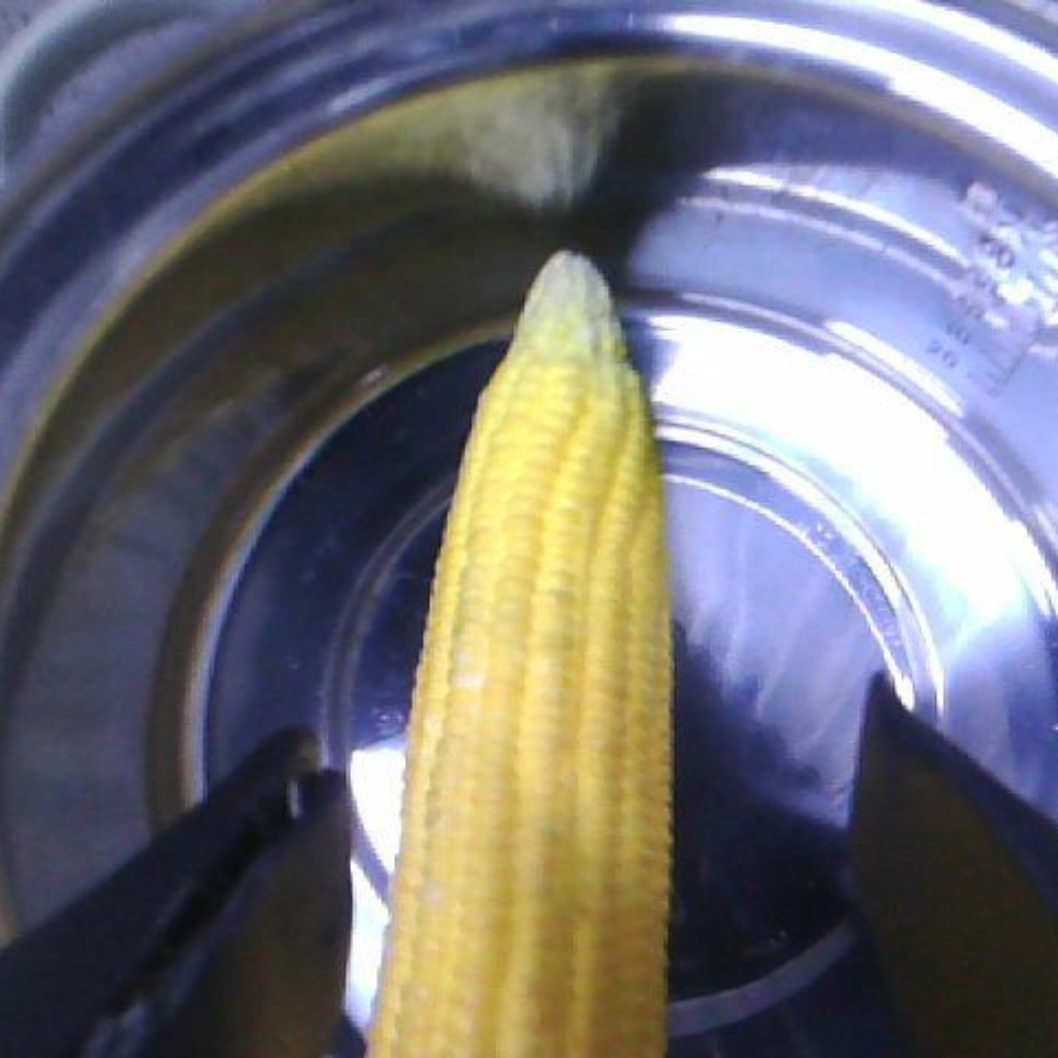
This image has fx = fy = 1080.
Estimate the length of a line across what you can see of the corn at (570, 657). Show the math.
True size ≈ 4.1 cm
Edges: (422, 652), (671, 662)
Size in pixels = √((671 - 422)² + (662 - 652)²) = 249 px
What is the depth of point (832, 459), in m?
0.242
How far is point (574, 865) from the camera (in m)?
0.151
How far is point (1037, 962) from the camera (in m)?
0.074
